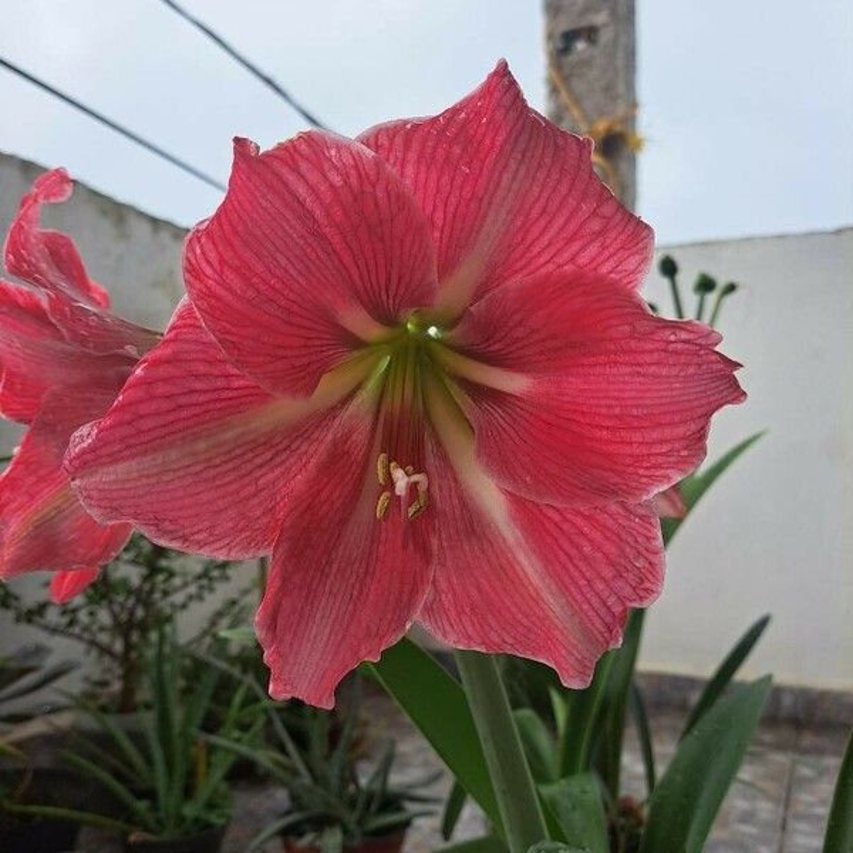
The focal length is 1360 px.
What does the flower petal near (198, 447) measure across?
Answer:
Edge to edge, the flower petal near (198, 447) spans 6.4 centimeters.
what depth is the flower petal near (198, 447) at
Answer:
From the viewpoint of this photo, the flower petal near (198, 447) is 34.5 centimeters away.
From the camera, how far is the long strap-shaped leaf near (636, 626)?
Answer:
The distance from the camera to the long strap-shaped leaf near (636, 626) is 58.0 centimeters.
